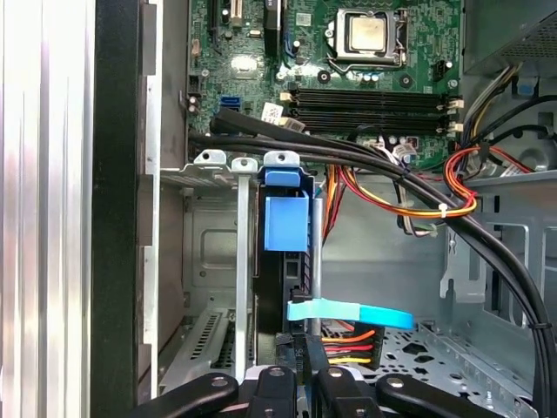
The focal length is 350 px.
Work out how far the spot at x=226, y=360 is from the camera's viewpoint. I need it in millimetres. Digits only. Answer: 216
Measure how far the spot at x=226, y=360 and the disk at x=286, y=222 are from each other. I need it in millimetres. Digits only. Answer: 109
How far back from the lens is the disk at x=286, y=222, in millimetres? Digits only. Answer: 165
